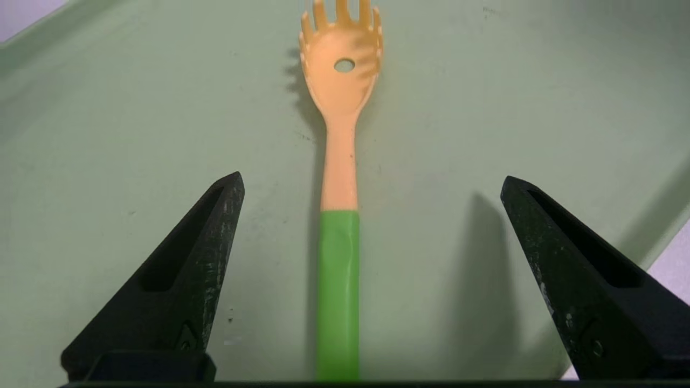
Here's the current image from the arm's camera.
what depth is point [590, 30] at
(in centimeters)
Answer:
15.8 centimeters
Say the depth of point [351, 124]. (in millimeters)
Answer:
138 millimeters
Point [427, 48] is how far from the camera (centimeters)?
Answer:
16.2 centimeters
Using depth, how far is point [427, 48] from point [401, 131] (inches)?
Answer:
1.8 inches
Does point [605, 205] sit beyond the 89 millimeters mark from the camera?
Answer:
yes
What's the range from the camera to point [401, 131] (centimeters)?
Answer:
14.7 centimeters
